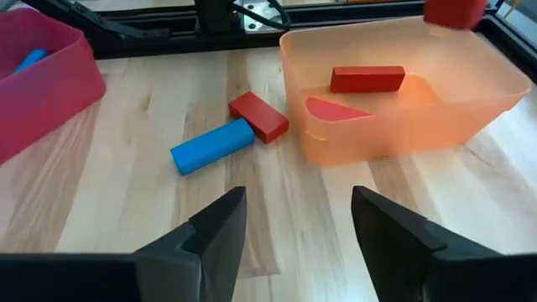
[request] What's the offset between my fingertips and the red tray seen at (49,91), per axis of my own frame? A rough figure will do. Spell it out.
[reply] Twenty-three centimetres to the left, two centimetres up, seventeen centimetres forward
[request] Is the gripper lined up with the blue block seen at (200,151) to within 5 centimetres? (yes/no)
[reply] No
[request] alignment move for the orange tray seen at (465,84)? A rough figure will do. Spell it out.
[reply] Nineteen centimetres to the right, two centimetres up
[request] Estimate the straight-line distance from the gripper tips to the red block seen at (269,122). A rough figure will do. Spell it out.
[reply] Sixteen centimetres
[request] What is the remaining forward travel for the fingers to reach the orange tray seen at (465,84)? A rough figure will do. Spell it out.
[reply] Nineteen centimetres
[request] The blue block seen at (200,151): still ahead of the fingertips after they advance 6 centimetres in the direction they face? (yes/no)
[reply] Yes
